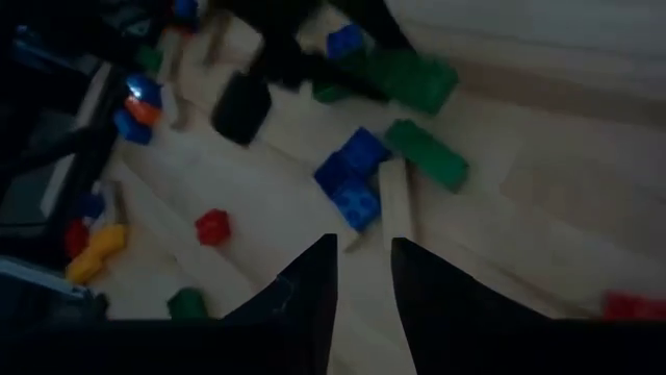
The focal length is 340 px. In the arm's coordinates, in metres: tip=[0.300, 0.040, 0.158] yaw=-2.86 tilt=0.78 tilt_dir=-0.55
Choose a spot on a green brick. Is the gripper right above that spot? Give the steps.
Green brick: pixel (442, 165)
Going straight down, the gripper lands at: (478, 250)
Gap right in the picture ≈ -0.014 m
Gap up in the picture ≈ 0.060 m
Picture right, in the arm's axes = (cos(yaw), sin(yaw)) = (cos(-2.86), sin(-2.86)) = (-0.961, -0.278)
Picture up, in the arm's axes = (-sin(yaw), cos(yaw)) = (0.278, -0.961)
Move = gap right · picture right + gap up · picture up = -0.014 · (-0.961, -0.278) + 0.060 · (0.278, -0.961) = (0.030, -0.054) m
New position = tip + move = (0.300, 0.040) + (0.030, -0.054) = (0.330, -0.014) m
Distance to move = √(0.030² + (-0.054)²) = 0.062 m
Lined up (within 0.02 m)? 0.062 ≥ 0.02, so no
